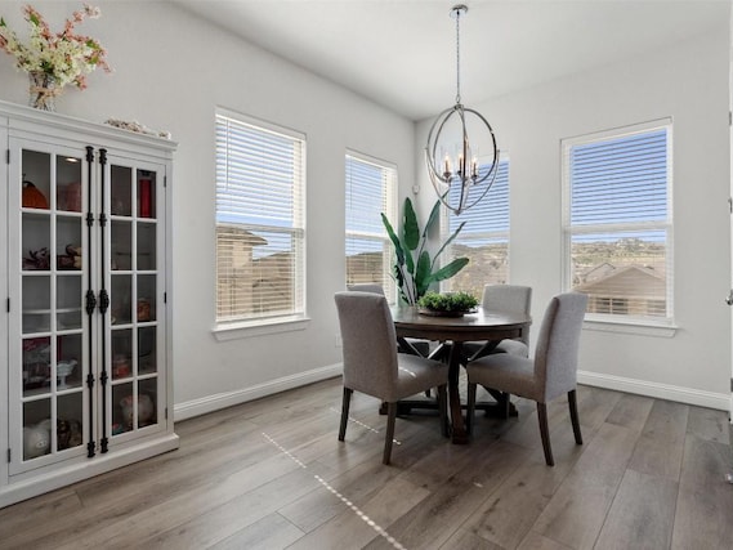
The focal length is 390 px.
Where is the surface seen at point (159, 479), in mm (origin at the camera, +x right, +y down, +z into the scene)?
(-1084, 1073, 2070)

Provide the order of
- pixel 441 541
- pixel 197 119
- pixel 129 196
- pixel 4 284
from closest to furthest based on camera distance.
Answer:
pixel 441 541, pixel 4 284, pixel 129 196, pixel 197 119

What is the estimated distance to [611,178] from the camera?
11.7 ft

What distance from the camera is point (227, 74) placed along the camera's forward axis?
10.2 feet

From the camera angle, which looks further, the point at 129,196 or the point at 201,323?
the point at 201,323

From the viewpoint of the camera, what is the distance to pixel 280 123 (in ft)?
11.4

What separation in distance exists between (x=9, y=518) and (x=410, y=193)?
4395 mm

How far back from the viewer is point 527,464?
2.17 m

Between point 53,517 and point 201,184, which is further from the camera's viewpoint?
point 201,184

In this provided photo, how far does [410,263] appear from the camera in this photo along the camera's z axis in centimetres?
435

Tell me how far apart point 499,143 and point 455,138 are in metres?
0.64

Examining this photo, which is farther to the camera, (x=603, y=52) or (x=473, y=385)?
(x=603, y=52)

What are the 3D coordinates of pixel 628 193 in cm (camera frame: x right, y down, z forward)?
(238, -74, 348)

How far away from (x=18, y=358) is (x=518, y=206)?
4074mm

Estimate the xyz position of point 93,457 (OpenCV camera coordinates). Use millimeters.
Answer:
(-1464, 982, 2131)

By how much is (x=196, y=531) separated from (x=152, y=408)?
37.6 inches

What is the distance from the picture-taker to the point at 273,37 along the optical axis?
3196 mm

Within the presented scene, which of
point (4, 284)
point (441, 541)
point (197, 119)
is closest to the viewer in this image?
point (441, 541)

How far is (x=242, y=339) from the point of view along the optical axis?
321 centimetres

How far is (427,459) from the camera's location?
7.36 ft

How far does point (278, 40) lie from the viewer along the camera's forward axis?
3.23 meters

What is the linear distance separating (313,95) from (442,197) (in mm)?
1860

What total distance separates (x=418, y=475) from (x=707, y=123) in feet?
11.4
